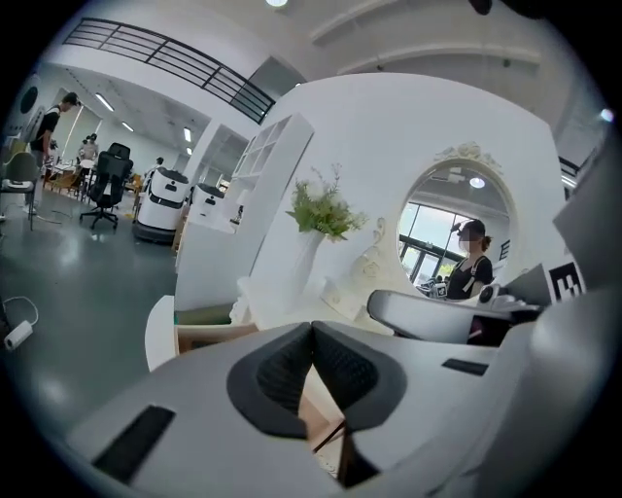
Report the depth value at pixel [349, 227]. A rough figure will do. Its depth is about 39 cm.
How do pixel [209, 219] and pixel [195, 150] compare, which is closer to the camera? Should be pixel [209, 219].
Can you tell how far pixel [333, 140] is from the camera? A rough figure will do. Depth: 94 cm.
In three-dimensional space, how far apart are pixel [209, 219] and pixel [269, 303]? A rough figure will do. It comes to 114 cm.
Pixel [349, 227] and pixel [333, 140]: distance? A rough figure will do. I get 91 cm.
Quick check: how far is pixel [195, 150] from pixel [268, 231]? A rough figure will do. About 253 cm apart.
